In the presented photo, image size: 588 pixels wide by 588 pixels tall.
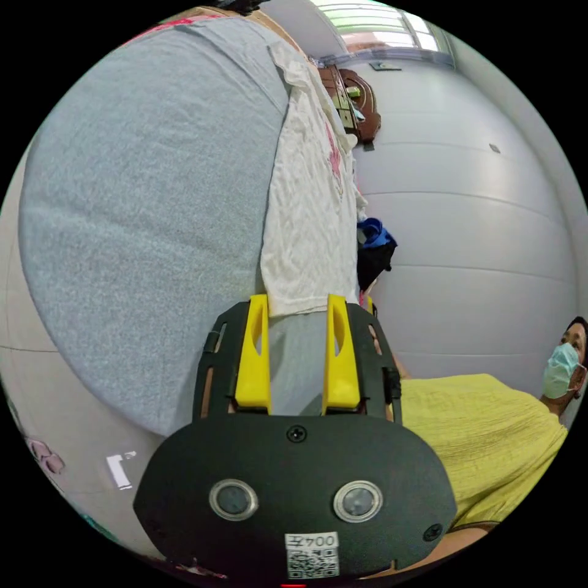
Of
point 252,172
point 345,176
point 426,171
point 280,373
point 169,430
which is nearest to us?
point 169,430

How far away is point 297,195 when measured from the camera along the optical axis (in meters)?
0.28

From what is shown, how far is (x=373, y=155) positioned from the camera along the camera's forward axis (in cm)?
124.4

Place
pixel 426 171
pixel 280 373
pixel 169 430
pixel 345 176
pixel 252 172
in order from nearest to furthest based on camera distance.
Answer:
pixel 169 430 → pixel 252 172 → pixel 280 373 → pixel 345 176 → pixel 426 171

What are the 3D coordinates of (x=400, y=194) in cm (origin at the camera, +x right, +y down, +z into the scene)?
(88.7, -91.0, 116.2)

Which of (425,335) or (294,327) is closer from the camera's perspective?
(294,327)

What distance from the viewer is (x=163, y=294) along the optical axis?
0.342 ft

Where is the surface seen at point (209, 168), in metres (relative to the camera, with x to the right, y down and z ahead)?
(-0.086, -0.127, 0.125)

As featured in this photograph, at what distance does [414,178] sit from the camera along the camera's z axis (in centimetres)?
108.4

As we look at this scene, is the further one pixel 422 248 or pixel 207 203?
pixel 422 248

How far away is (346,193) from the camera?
681mm

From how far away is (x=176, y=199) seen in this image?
10.4 centimetres

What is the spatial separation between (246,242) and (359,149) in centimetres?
199.5

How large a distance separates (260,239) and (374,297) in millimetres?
1277

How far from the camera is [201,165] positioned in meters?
0.12

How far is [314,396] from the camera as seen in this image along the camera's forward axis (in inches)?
15.47

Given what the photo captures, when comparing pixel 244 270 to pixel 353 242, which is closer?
pixel 244 270

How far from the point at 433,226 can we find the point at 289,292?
1.47 m

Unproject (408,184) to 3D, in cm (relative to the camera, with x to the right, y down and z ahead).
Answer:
(96.8, -101.9, 112.1)

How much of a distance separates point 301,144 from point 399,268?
1.21 meters

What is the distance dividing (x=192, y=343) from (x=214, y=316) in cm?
3.2

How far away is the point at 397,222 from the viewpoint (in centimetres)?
119.3
